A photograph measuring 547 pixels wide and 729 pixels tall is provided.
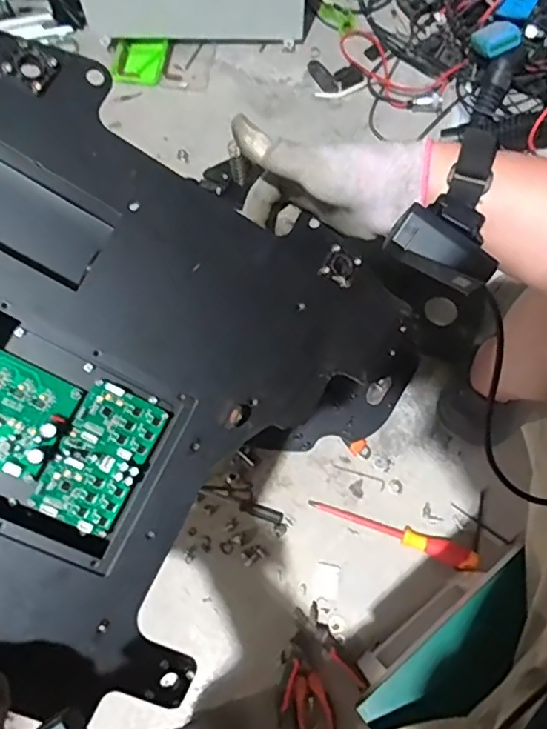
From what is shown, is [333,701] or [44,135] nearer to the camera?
[44,135]

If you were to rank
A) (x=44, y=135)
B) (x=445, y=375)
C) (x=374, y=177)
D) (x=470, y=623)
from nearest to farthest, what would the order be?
1. (x=374, y=177)
2. (x=44, y=135)
3. (x=470, y=623)
4. (x=445, y=375)

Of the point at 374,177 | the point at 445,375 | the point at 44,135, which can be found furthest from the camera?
the point at 445,375

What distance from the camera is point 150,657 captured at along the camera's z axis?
1.421 ft

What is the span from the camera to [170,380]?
17.82 inches

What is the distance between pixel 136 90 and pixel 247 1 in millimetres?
274

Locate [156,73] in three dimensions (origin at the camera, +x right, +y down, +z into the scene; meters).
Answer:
(-0.238, -0.593, 1.165)

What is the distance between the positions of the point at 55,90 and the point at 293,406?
0.307 meters

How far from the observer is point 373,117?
1.123 m

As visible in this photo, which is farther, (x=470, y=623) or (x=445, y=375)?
(x=445, y=375)

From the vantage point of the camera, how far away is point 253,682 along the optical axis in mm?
815

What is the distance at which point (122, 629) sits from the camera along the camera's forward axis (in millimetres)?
431

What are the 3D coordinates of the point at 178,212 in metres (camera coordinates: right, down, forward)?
(-0.077, -0.123, 0.463)

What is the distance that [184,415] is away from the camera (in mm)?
457

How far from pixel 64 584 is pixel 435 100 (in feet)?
3.523

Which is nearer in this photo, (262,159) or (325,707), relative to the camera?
(262,159)

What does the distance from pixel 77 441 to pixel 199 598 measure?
0.495 meters

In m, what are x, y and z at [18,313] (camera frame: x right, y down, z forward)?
(-0.187, -0.038, 0.419)

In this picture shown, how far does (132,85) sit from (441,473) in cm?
94.6

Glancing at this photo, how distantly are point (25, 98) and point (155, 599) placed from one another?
26.89 inches

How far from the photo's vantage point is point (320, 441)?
3.011ft

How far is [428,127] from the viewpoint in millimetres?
1126

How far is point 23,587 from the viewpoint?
0.412m
